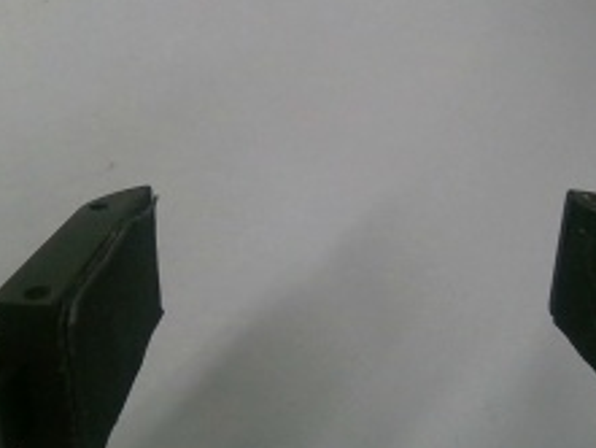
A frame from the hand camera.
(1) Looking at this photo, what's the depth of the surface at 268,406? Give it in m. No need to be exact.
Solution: 0.13 m.
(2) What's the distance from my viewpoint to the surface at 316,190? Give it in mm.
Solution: 160 mm.
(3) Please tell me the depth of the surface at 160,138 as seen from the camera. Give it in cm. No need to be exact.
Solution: 16 cm.
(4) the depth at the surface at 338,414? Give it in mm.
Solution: 132 mm.
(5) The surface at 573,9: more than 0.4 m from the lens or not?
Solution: No.
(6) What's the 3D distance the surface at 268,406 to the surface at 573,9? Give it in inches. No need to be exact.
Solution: 7 in.
